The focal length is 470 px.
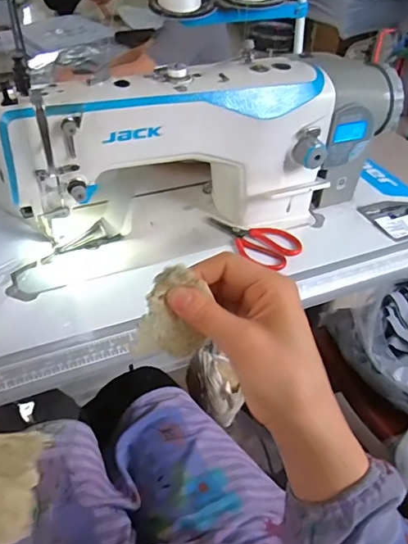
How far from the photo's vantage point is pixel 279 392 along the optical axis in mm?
295

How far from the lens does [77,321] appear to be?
0.580 meters

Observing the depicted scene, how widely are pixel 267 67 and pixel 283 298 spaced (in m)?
0.449

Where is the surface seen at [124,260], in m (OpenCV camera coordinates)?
(-0.117, -0.018, 0.692)

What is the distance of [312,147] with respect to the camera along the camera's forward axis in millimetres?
660

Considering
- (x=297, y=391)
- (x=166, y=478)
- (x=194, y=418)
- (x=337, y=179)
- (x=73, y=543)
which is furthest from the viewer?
(x=337, y=179)

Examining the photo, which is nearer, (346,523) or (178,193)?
(346,523)

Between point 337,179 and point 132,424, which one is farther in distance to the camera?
point 337,179

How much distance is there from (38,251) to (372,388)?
65.5 cm

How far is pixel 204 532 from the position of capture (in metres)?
0.534

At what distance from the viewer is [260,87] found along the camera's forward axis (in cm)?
61.4

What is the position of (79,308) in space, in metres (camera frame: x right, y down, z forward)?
(-0.159, 0.046, 0.605)

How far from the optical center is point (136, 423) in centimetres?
67.4

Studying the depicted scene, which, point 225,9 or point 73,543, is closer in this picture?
point 73,543

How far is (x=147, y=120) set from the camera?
0.582m

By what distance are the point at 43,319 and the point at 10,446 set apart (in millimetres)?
389

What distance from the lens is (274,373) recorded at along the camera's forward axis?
0.973ft

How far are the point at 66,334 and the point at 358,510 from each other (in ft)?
1.240

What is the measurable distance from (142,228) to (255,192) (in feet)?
0.612

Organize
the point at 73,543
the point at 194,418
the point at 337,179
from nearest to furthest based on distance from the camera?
1. the point at 73,543
2. the point at 194,418
3. the point at 337,179

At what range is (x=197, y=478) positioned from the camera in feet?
1.893

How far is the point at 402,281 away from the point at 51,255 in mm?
670

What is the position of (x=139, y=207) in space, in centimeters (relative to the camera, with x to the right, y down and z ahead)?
(-10.5, -10.5, 77.0)
